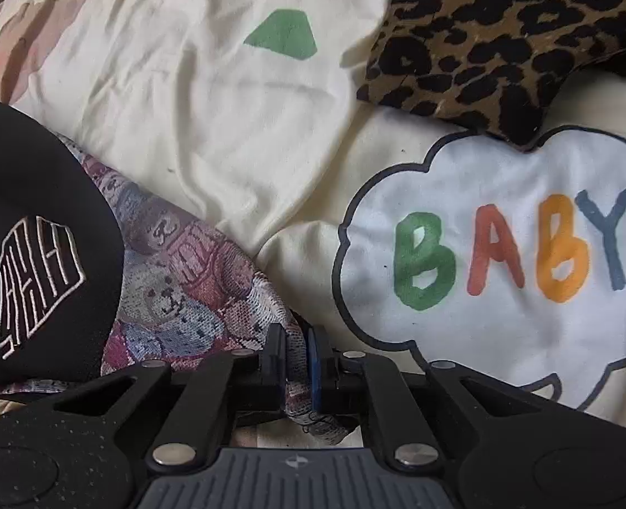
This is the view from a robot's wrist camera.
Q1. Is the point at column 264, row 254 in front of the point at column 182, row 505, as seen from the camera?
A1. no

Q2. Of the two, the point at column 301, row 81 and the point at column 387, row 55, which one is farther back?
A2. the point at column 301, row 81

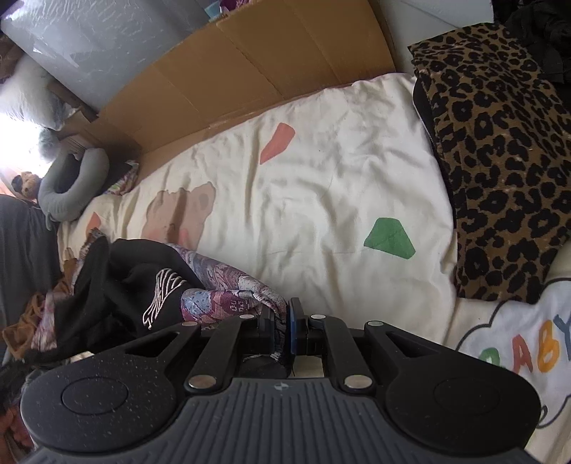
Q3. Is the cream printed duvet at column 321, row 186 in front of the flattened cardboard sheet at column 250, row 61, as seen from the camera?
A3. yes

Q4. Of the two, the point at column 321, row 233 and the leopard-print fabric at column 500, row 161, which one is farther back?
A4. the point at column 321, row 233

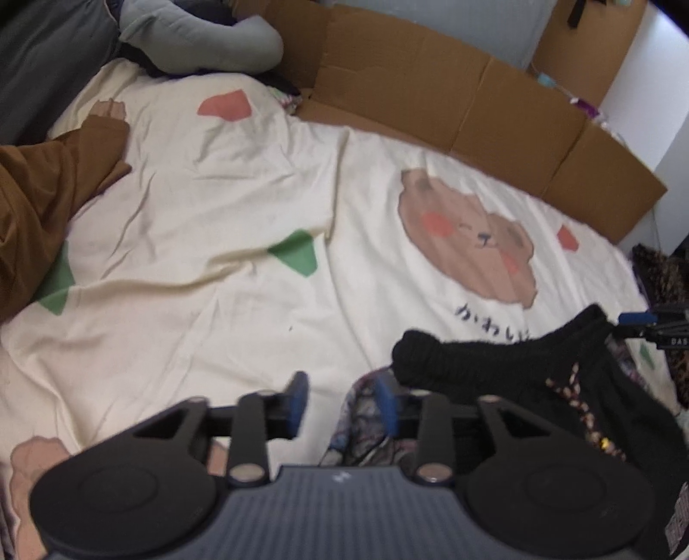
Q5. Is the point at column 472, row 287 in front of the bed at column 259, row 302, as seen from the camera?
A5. no

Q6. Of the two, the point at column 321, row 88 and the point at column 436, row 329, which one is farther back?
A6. the point at column 321, row 88

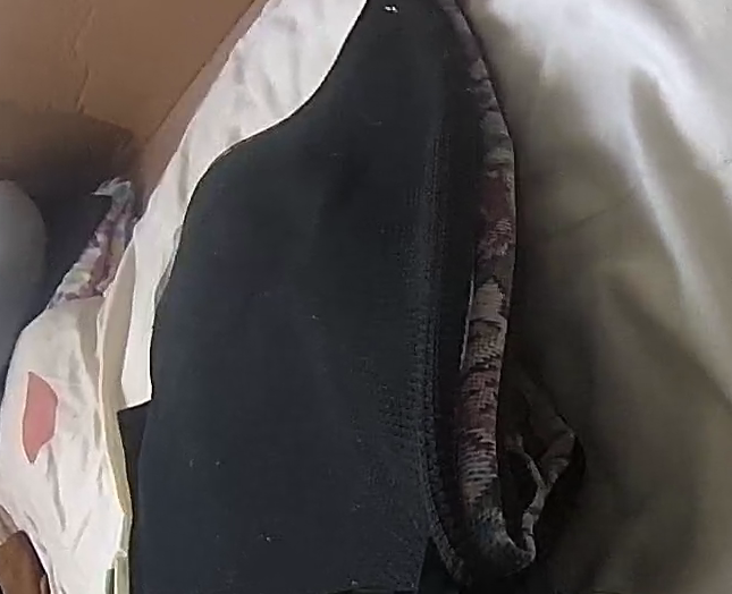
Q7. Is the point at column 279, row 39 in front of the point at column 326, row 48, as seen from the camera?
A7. no

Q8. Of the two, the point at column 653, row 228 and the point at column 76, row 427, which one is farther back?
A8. the point at column 76, row 427

